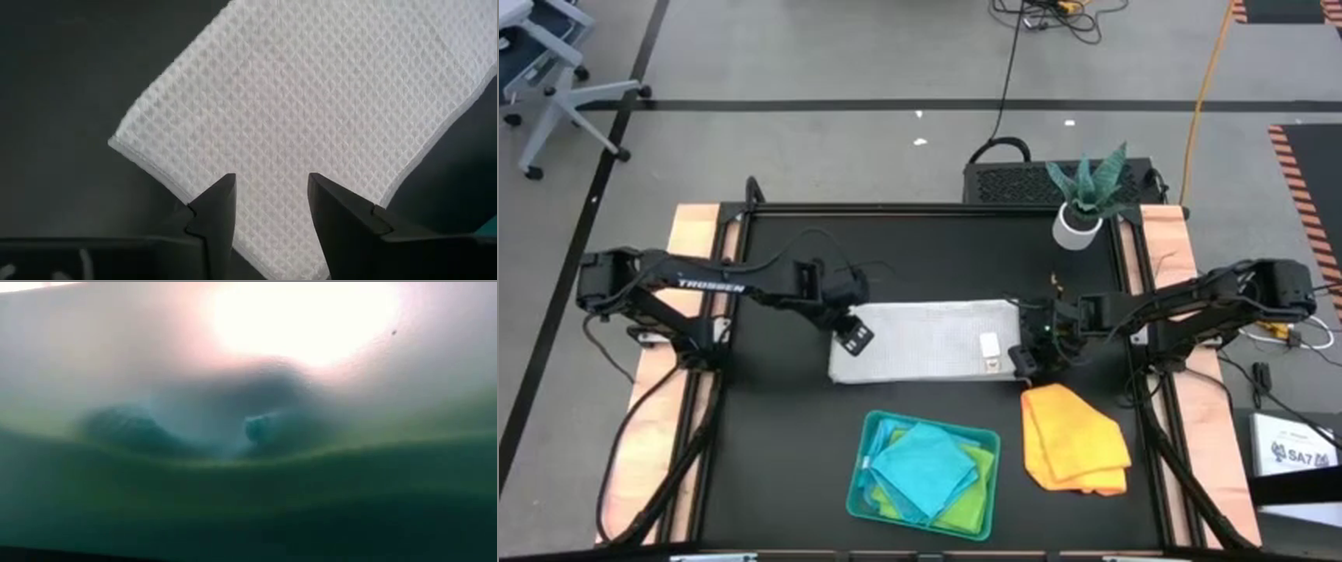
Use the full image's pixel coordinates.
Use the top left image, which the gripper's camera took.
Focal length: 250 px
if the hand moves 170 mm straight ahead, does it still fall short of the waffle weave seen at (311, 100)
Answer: No.
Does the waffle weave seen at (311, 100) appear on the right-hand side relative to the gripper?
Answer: Yes.
